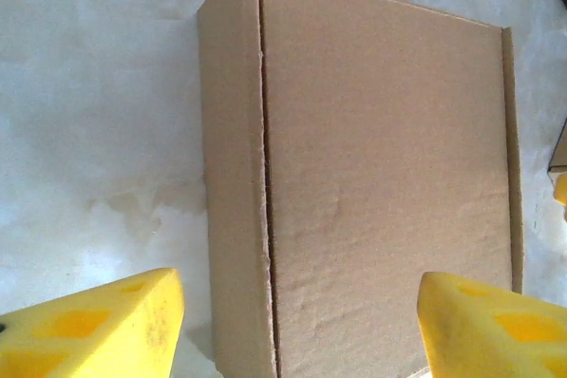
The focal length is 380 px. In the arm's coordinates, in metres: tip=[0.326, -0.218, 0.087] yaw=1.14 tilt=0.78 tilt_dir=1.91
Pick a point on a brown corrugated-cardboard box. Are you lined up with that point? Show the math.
Brown corrugated-cardboard box: at (357, 116)
Spot straight below the gripper: (246, 266)
Offset right in the image ≈ 0.041 m
Offset up in the image ≈ 0.051 m
Image right, in the arm's axes = (cos(yaw), sin(yaw)) = (cos(1.14), sin(1.14)) = (0.418, 0.909)
Image up, in the arm's axes = (-sin(yaw), cos(yaw)) = (-0.909, 0.418)
Move = offset right · image right + offset up · image up = 0.041 · (0.418, 0.909) + 0.051 · (-0.909, 0.418) = (-0.029, 0.059) m
Target = tip + move = (0.326, -0.218) + (-0.029, 0.059) = (0.297, -0.159) m
Distance to move = √((-0.029)² + 0.059²) = 0.066 m
Lined up (within 0.02 m)? 0.066 ≥ 0.02, so no
